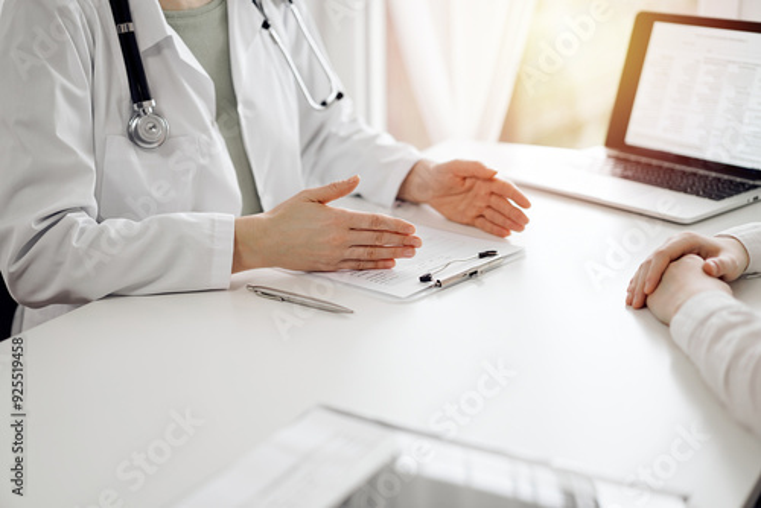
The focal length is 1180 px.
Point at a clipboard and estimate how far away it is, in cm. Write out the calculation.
Pixel: (433, 260)
Edge pixels: (314, 274), (521, 247)
Apparent size = sqrt((521 - 314)**2 + (274 - 247)**2) = 209 px
True size ~ 21.4 cm
Depth = focal length * true size / apparent size = 1180 * 21.4 / 209 = 120.8 cm
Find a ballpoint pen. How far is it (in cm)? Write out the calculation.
Pixel: (297, 298)
Edge pixels: (245, 286), (352, 312)
Apparent size = sqrt((352 - 245)**2 + (312 - 286)**2) = 110 px
True size ~ 10.6 cm
Depth = focal length * true size / apparent size = 1180 * 10.6 / 110 = 113.7 cm
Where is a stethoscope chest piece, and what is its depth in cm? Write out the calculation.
Pixel: (148, 128)
Edge pixels: (133, 116), (163, 142)
Apparent size = sqrt((163 - 133)**2 + (142 - 116)**2) = 40 px
True size ~ 4.2 cm
Depth = focal length * true size / apparent size = 1180 * 4.2 / 40 = 123.9 cm
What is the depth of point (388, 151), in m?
1.483
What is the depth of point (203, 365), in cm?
103.0
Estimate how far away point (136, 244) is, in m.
1.155
